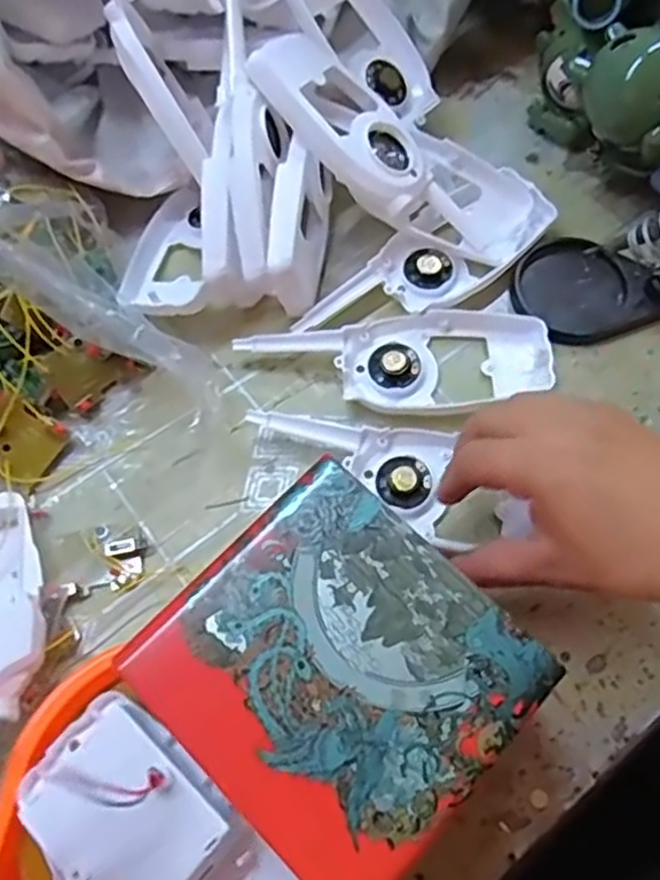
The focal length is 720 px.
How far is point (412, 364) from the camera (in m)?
0.382
